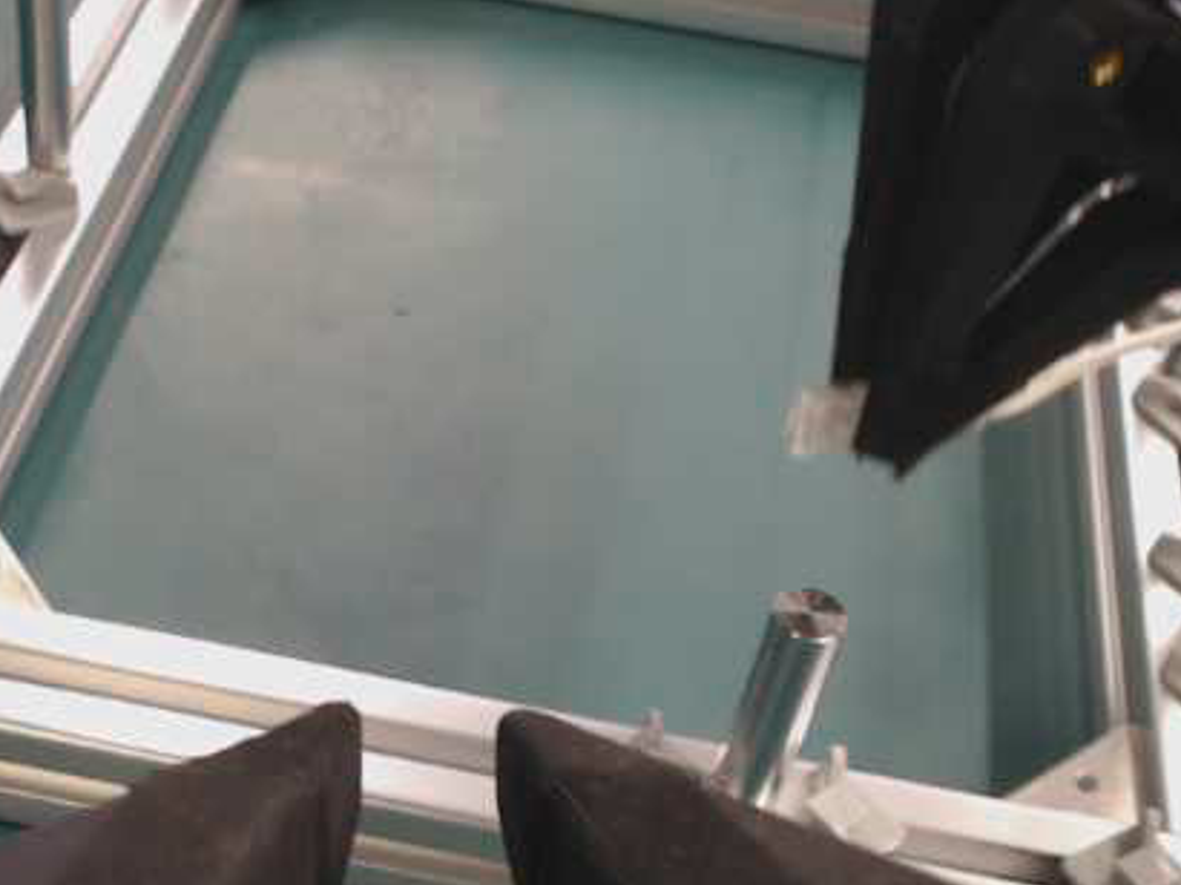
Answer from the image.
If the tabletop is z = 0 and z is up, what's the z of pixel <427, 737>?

about 2.5 centimeters

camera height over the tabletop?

about 29.2 centimeters

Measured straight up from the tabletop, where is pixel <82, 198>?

about 2.5 centimeters

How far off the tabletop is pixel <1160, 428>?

about 2.9 centimeters

